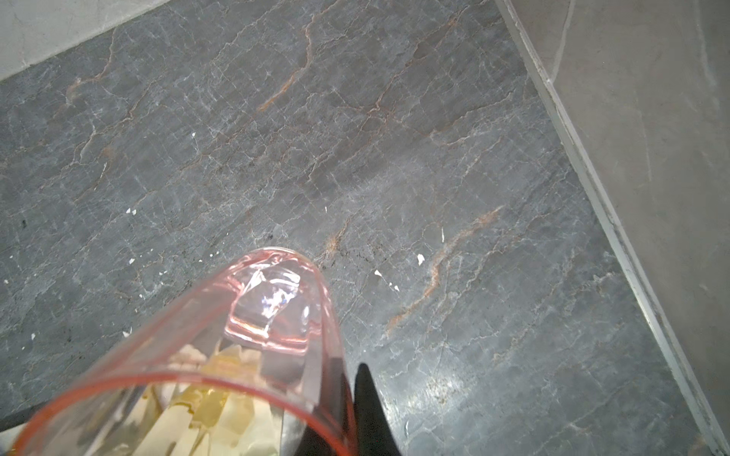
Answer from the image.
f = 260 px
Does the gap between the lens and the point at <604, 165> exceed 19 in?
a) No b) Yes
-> a
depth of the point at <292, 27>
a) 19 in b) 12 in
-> b
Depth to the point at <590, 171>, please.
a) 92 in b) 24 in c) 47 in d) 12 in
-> d
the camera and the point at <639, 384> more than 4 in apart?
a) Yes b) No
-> a
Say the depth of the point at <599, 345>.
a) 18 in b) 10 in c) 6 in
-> b
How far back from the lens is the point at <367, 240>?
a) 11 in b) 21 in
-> a
